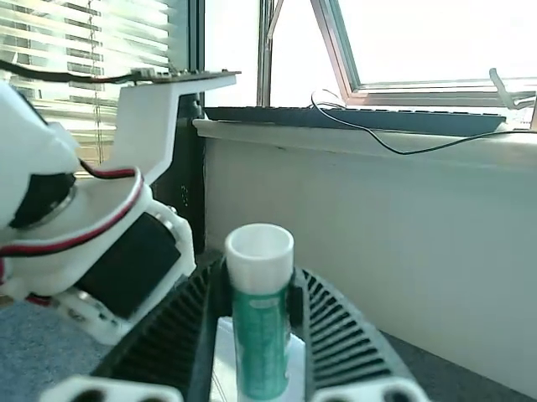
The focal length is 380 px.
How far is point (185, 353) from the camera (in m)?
0.087
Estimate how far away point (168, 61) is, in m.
0.713
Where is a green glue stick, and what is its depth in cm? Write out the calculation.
Pixel: (258, 247)
Edge pixels: (232, 312), (286, 312)
Span in the image = 286 - 232 = 54 px
Physical span ~ 1.7 cm
Depth = focal length * physical span / span in the image = 380 * 1.7 / 54 = 12.0 cm
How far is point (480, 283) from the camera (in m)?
0.419
